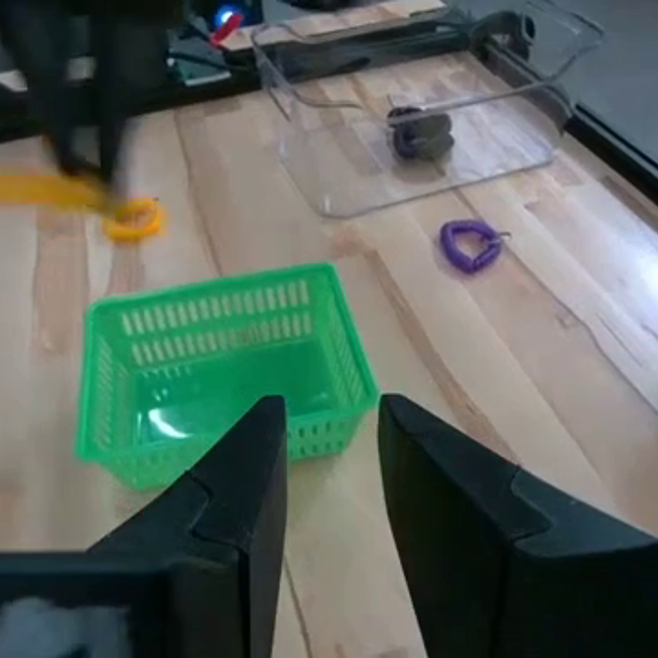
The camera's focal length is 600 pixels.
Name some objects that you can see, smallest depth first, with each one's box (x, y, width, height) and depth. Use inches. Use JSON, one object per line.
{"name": "green plastic basket", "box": [75, 263, 303, 225], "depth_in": 15.3}
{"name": "purple carabiner", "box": [440, 219, 68, 55], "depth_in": 17.7}
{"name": "black object", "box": [387, 106, 68, 55], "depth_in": 18.0}
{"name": "clear plastic bin", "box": [252, 0, 351, 218], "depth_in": 23.8}

